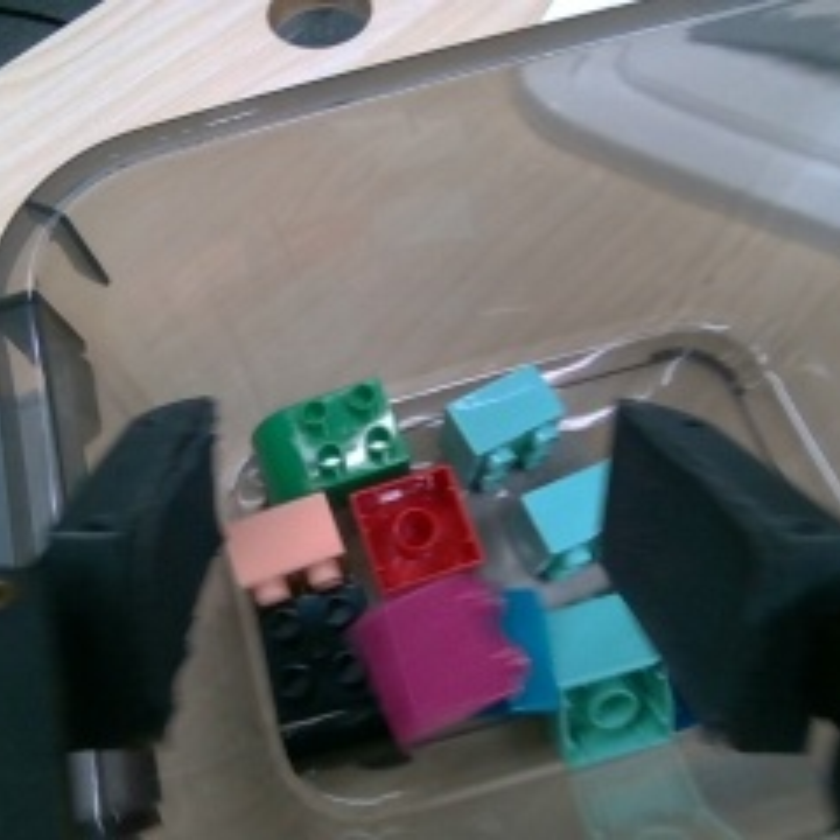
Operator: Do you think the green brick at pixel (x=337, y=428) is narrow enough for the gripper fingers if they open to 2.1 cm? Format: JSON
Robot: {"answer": false}
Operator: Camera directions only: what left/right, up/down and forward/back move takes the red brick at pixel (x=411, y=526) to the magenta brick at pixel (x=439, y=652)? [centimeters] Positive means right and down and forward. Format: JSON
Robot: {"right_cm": 0.5, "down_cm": 3.0, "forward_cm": -2.7}
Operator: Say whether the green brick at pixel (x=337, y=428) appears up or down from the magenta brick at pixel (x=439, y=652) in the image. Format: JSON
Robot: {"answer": "up"}
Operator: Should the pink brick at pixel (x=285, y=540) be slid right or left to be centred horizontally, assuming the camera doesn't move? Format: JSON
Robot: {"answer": "right"}
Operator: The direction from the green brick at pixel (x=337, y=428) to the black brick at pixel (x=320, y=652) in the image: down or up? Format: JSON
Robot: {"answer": "down"}
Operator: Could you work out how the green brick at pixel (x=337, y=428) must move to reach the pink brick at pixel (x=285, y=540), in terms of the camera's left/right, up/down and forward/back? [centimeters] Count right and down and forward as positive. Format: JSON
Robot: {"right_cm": -1.5, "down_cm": 3.2, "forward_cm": -2.2}
